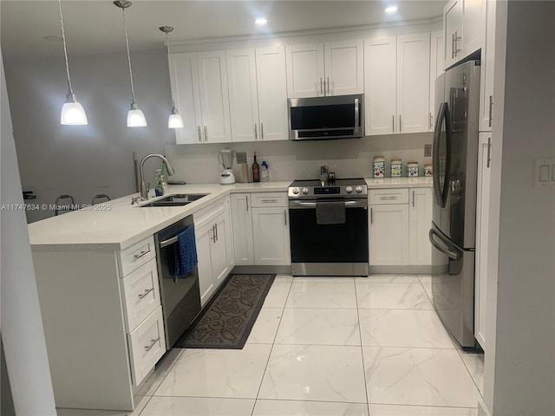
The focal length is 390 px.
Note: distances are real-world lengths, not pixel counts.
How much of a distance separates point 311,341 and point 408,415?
2.86 ft

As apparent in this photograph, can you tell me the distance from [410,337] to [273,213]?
179 centimetres

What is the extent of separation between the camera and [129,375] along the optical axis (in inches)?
81.8

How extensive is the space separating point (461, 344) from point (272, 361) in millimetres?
1201

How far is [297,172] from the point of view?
14.5 ft

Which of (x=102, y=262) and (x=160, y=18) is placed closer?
(x=102, y=262)

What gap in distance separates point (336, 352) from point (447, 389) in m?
0.69

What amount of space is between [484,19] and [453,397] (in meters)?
2.00

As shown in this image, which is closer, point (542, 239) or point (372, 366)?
point (542, 239)

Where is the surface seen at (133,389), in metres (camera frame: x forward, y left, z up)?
(2.11, 0.78, -0.98)

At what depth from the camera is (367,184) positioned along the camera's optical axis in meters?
3.80

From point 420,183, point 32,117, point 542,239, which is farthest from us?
point 32,117

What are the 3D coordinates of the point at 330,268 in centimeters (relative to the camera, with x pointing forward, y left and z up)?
(392, -53, -60)

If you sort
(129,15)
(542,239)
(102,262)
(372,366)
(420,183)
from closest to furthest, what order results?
(542,239), (102,262), (372,366), (129,15), (420,183)

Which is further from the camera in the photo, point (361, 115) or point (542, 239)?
point (361, 115)

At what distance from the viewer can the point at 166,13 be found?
10.3 ft

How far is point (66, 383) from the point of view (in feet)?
6.93

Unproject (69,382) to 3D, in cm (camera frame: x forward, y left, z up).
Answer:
(211, 112, -94)

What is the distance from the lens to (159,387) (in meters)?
2.29

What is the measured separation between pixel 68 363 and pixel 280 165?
293 centimetres

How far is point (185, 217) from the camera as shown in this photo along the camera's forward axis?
2818mm

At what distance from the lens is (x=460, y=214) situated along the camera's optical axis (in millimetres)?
2379

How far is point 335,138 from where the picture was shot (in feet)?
13.0
